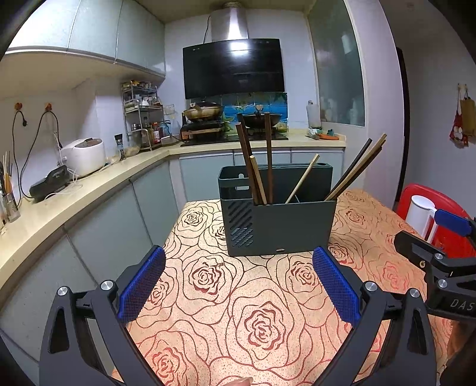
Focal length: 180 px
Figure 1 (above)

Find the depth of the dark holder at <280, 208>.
30.3cm
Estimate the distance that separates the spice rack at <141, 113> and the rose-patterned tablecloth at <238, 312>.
150.3cm
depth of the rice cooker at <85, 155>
71.5cm
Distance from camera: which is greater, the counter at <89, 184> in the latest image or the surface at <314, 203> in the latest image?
The counter at <89, 184> in the latest image
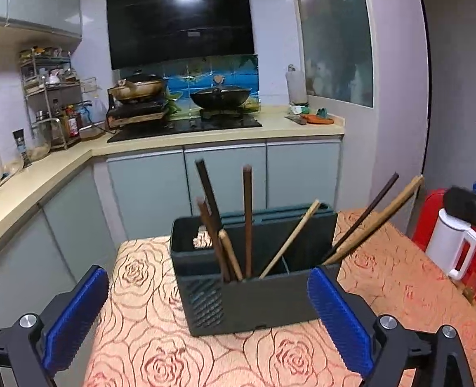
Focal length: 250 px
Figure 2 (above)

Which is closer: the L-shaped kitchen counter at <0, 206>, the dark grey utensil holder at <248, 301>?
The dark grey utensil holder
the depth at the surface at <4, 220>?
43.9cm
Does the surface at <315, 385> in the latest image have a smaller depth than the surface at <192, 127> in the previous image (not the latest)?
Yes
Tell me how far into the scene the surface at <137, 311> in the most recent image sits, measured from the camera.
36.4cm
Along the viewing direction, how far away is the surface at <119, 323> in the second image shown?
33.7cm
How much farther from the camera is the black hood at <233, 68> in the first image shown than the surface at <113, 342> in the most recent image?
95.4cm
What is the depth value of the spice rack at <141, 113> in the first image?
121.4cm
